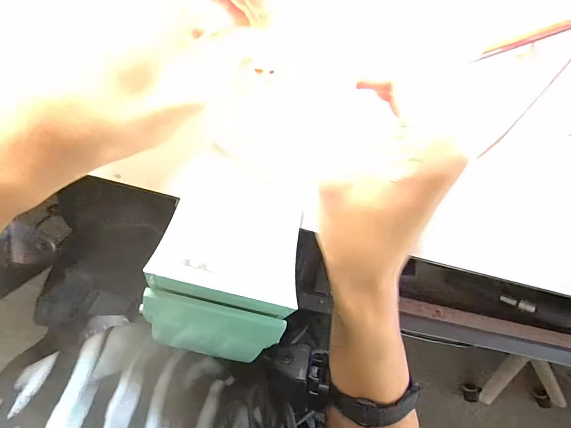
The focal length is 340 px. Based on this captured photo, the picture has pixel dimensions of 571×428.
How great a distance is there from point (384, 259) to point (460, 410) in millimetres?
1560

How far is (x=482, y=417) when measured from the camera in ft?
4.318

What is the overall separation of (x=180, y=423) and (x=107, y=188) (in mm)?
304

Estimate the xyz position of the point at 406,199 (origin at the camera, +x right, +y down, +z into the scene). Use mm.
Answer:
(58, -7, 162)

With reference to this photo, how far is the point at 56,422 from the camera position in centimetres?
20.5

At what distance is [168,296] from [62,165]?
0.079 meters

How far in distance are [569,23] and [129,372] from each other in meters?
0.445

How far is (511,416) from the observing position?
1.297 m

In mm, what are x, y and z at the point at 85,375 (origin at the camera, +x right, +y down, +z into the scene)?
(-144, 117, 235)

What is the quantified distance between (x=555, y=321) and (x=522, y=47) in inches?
13.34

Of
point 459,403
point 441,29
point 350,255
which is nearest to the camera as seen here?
point 350,255

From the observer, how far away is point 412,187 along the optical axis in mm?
160

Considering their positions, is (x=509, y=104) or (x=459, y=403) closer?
(x=509, y=104)

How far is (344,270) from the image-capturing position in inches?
7.45

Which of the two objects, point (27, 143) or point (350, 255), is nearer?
point (27, 143)

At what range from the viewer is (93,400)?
0.757 feet

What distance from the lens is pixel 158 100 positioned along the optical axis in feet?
0.431

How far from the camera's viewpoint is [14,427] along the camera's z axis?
0.188 metres

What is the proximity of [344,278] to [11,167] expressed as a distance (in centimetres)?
16.0

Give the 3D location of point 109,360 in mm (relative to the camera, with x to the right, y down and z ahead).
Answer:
(-139, 116, 258)

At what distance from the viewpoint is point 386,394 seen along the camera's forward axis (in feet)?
0.803

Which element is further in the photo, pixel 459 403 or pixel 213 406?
pixel 459 403

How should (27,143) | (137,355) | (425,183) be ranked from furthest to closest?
(137,355) > (425,183) > (27,143)
